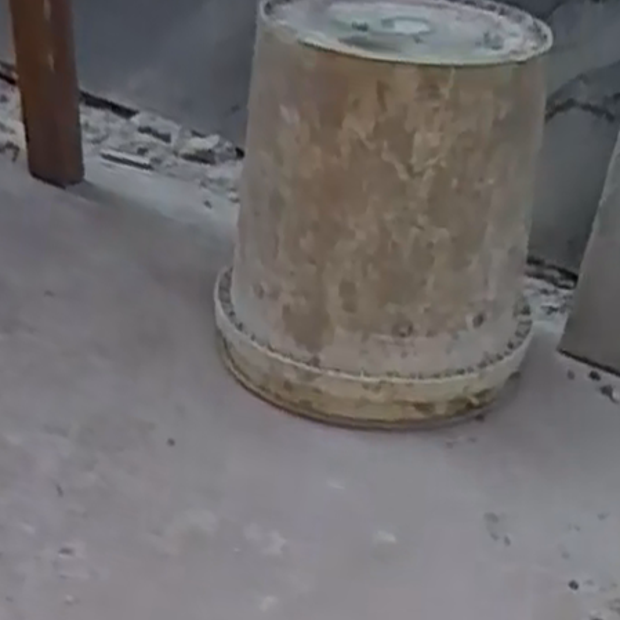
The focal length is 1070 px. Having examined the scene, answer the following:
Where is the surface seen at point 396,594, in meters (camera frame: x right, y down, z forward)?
(0.065, 0.212, 0.793)

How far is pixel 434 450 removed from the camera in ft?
3.153

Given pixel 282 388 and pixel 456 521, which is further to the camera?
pixel 282 388

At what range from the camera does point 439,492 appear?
0.901 metres

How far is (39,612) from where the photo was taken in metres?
0.767

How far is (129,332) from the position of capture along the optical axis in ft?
3.664

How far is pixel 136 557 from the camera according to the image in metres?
0.827

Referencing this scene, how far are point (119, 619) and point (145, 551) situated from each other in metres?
0.080

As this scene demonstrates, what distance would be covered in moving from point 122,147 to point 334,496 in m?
0.805

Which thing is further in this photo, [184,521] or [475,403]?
[475,403]

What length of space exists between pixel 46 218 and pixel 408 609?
0.764 meters

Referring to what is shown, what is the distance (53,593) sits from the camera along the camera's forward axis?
785 millimetres

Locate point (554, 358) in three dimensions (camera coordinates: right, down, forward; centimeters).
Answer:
(26.2, 5.2, 113.8)

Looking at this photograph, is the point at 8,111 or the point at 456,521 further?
the point at 8,111

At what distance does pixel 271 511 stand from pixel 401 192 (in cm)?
28.6

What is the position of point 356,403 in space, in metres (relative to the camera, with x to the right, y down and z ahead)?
(0.043, 0.086, 0.984)

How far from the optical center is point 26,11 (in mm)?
1348

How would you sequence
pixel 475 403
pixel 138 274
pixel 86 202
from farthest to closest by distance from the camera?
pixel 86 202, pixel 138 274, pixel 475 403

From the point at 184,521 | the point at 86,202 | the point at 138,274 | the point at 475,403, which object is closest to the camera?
the point at 184,521

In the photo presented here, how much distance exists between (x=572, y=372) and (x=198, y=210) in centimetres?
52.8

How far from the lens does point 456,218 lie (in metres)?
0.947

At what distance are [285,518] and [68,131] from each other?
0.727 m

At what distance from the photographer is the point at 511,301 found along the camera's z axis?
1.040 metres
